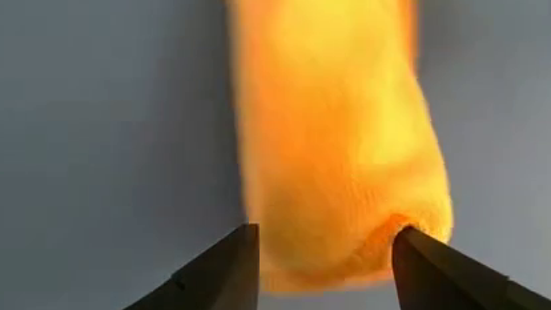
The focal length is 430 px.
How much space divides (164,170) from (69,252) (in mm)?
37

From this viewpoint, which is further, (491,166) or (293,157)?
(491,166)

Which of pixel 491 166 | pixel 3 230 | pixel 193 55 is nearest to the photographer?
pixel 3 230

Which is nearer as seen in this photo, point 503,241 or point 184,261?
point 184,261

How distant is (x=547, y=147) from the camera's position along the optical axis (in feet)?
1.07

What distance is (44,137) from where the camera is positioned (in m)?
0.12

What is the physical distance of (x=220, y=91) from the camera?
0.509 feet

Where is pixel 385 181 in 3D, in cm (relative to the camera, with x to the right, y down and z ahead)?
(3.1, 0.8, 12.2)

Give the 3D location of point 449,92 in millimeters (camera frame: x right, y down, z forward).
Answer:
(99, -35, 245)

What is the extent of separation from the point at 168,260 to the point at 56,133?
52mm

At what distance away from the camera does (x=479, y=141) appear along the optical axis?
0.27 meters

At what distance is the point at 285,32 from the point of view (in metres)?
0.14

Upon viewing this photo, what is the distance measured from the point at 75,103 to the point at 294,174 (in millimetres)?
67

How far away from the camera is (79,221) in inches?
4.98

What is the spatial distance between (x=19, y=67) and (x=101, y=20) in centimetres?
2.7

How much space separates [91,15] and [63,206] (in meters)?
0.06

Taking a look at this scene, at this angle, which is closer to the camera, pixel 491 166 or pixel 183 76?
pixel 183 76

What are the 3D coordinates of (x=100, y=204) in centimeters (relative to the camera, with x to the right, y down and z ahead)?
(-5.2, 1.5, 13.0)

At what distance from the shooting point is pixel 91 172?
0.13 meters

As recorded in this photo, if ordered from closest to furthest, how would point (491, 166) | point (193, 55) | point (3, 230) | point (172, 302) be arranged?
point (172, 302), point (3, 230), point (193, 55), point (491, 166)

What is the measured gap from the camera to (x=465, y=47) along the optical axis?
0.26 meters

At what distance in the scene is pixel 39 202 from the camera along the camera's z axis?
120mm

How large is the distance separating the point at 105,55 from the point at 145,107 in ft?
0.06
